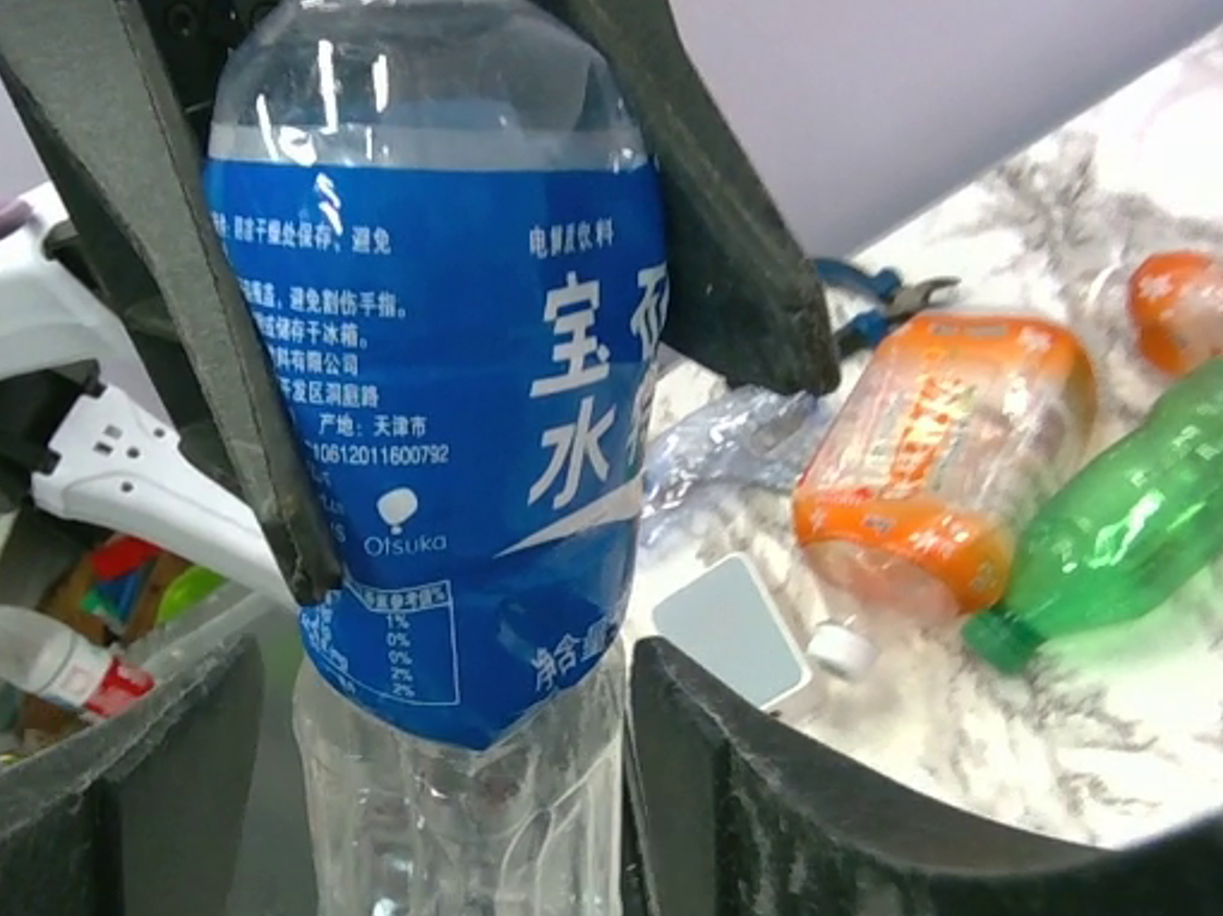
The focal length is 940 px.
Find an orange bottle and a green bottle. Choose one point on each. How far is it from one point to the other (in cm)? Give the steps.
Orange bottle: pixel (965, 420), depth ≈ 44.5 cm
Green bottle: pixel (1147, 516), depth ≈ 38.4 cm
Offset in the image plane ≈ 6.4 cm
Depth offset = 44.5 − 38.4 = 6.1 cm
Straight-line distance = √(offset in the image plane² + depth offset²) = √(6.4² + 6.1²) = 8.8 cm
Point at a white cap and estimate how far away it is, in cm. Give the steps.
Pixel: (838, 648)
Opposite edges: (813, 635), (872, 668)
Apparent size = √((872 − 813)² + (668 − 635)²) = 68 px
Physical size ≈ 3.0 cm
Depth = focal length × physical size ÷ apparent size = 940 × 3.0 ÷ 68 = 41.5 cm
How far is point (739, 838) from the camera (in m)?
0.08
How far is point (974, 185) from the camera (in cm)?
62.0
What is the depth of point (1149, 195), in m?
0.53
